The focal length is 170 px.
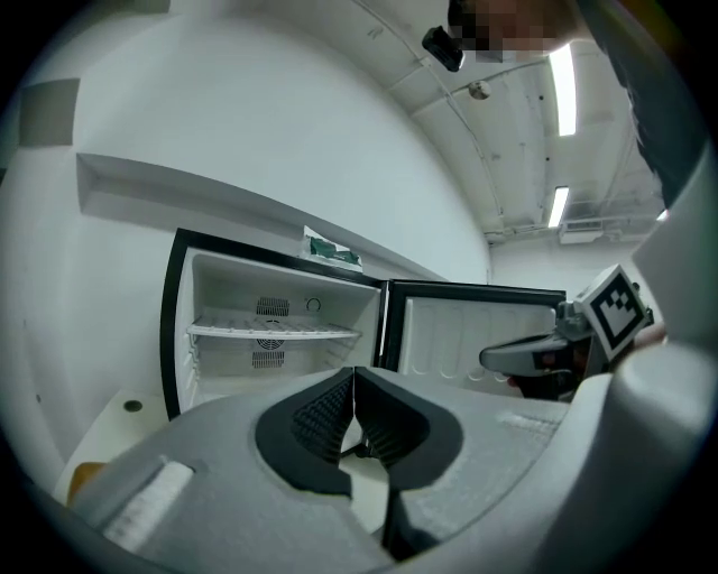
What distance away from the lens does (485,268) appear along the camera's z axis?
298.1 centimetres

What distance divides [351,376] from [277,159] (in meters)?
0.67

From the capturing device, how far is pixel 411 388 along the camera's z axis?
7.7 cm

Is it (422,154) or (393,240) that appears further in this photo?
(422,154)

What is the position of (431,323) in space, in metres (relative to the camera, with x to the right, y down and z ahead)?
(0.158, 0.084, 0.340)

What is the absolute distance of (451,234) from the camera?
157.8cm

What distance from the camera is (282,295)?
45.5 centimetres

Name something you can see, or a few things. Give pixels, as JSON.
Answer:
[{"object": "open fridge", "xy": [276, 326]}]

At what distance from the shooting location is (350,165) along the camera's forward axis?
69.2 cm

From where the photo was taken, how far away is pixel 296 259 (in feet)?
0.90

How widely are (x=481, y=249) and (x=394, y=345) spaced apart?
3.49 meters

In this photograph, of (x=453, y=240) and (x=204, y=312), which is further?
(x=453, y=240)

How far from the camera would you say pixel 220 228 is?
487 millimetres

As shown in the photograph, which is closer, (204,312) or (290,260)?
(290,260)

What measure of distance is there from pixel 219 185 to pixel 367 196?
0.61m

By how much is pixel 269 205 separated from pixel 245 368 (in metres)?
0.51

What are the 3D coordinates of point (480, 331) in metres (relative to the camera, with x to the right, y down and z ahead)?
(0.255, 0.097, 0.299)

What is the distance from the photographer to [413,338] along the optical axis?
13.65 inches
